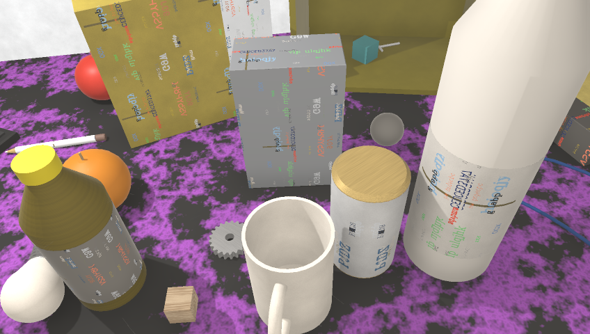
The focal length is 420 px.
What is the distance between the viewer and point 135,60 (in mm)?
493

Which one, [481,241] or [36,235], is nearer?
[36,235]

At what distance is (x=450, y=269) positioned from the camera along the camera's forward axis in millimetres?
398

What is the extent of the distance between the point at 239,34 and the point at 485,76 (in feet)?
1.477

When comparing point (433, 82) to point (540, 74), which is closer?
point (540, 74)

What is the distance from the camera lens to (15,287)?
0.369 m

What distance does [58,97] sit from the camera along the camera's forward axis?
0.660 metres

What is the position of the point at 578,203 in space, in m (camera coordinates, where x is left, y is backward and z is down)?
(-0.317, -0.473, 0.041)

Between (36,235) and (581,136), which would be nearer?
(36,235)

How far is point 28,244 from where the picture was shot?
462mm

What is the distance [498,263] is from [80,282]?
39.3 cm

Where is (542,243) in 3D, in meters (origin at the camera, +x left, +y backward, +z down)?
(-0.256, -0.438, 0.079)

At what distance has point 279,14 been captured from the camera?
100.4 cm

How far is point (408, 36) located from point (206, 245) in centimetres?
51.2

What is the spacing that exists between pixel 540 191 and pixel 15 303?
0.546 metres

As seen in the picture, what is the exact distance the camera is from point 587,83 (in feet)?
6.763

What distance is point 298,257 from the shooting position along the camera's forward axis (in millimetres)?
418
